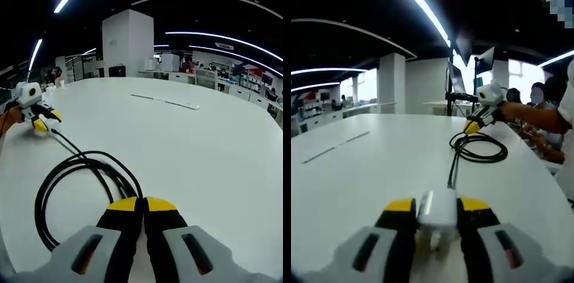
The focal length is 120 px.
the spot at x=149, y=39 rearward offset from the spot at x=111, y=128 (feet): 7.7
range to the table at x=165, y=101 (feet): 1.5
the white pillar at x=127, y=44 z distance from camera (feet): 7.6
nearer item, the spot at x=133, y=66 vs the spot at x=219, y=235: spot at x=219, y=235
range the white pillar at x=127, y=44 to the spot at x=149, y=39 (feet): 2.7
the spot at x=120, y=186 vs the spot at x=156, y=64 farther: spot at x=156, y=64
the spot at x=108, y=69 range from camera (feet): 8.8
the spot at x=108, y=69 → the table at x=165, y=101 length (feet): 9.6
